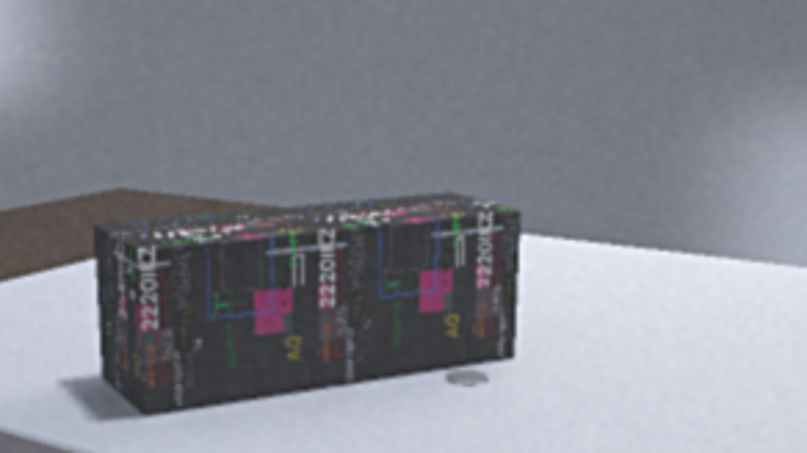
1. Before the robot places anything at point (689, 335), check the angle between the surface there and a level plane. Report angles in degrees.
0
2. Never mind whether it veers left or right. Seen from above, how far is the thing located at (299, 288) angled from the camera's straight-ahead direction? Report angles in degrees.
60
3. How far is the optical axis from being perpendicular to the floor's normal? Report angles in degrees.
11
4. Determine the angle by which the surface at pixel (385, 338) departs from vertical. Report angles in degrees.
0
